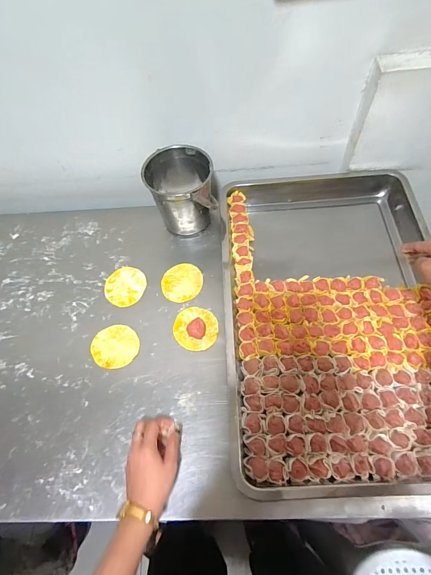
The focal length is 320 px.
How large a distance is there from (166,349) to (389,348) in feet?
1.243

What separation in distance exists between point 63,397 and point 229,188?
51.1cm

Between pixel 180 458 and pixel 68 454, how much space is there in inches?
7.11

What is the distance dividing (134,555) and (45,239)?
61.8 cm

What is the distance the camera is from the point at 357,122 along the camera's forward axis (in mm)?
629

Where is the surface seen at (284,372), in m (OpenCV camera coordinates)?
(0.113, 0.138, 0.518)

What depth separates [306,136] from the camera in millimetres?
668

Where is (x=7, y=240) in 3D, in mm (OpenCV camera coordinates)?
(-468, -103, 745)

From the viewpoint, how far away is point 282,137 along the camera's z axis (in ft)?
2.214

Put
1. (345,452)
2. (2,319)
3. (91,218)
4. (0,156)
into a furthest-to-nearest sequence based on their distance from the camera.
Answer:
1. (0,156)
2. (91,218)
3. (2,319)
4. (345,452)

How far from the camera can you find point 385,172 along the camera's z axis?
0.677 metres

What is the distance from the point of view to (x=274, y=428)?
476 millimetres

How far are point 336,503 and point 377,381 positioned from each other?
0.186 meters

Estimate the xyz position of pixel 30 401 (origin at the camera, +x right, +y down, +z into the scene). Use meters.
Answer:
(-0.315, 0.196, 0.554)

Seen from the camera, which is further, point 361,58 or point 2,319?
point 2,319

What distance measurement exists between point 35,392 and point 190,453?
0.291 metres

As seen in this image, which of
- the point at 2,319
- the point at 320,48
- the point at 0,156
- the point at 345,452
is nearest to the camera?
the point at 345,452

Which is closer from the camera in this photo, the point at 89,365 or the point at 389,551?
the point at 89,365

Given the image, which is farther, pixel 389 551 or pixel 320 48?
pixel 389 551

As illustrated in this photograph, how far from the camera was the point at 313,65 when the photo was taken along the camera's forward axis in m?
0.568

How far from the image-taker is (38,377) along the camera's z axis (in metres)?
0.575

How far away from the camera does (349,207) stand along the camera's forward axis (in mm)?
739

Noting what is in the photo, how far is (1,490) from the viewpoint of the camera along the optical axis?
0.494 metres
